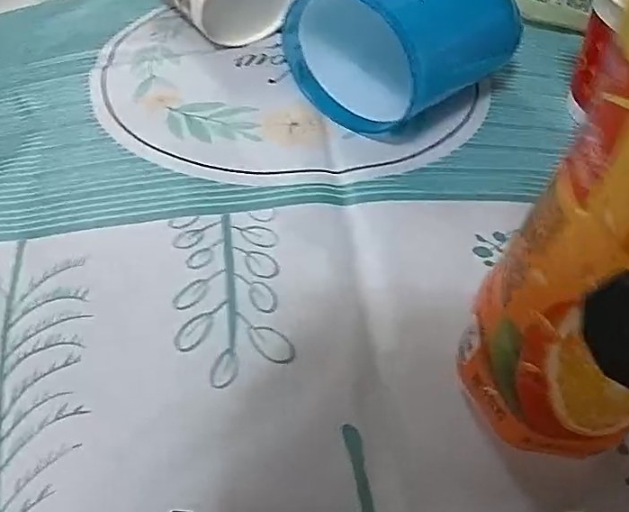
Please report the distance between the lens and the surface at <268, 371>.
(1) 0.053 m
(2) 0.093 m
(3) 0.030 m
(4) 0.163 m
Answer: 4
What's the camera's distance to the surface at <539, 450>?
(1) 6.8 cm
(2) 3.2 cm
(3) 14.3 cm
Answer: 3
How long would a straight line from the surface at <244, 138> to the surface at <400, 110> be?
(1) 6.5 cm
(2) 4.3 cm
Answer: 1
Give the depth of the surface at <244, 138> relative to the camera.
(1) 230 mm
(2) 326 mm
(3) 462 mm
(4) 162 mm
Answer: 1
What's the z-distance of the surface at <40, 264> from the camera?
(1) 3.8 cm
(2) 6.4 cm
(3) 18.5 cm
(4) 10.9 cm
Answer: 3
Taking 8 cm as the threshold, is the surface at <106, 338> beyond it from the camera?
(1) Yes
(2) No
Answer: 1
